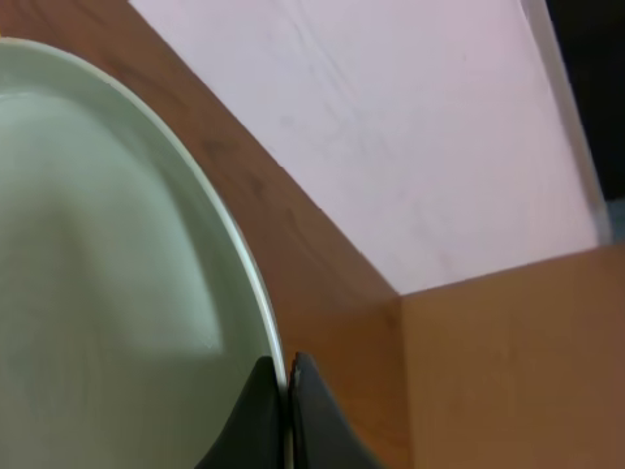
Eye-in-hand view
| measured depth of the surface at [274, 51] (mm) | 501 |
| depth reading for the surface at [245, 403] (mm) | 70 |
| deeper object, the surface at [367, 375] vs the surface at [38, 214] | surface at [367, 375] |
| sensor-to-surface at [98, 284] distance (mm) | 133 |
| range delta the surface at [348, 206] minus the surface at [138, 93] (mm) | 271 |
